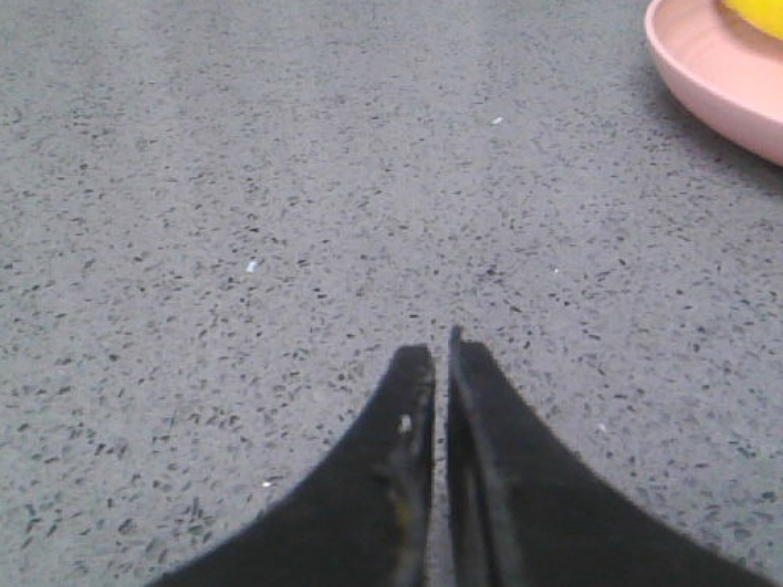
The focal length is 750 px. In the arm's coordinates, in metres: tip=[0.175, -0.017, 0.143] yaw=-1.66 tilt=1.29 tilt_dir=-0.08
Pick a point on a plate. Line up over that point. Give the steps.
Plate: pixel (773, 97)
Going straight down, the gripper lands at: (426, 570)
Gap right in the image ≈ 0.133 m
Gap up in the image ≈ 0.195 m
Image right, in the arm's axes = (cos(yaw), sin(yaw)) = (cos(-1.66), sin(-1.66)) = (-0.089, -0.996)
Image up, in the arm's axes = (-sin(yaw), cos(yaw)) = (0.996, -0.089)
Move = gap right × image right + gap up × image up = 0.133 × (-0.089, -0.996) + 0.195 × (0.996, -0.089) = (0.182, -0.150) m
Target = tip + move = (0.175, -0.017) + (0.182, -0.150) = (0.357, -0.167) m
Length of the move = √(0.182² + (-0.150)²) = 0.236 m
Lined up before moving (within 0.02 m)? 0.236 ≥ 0.02, so no
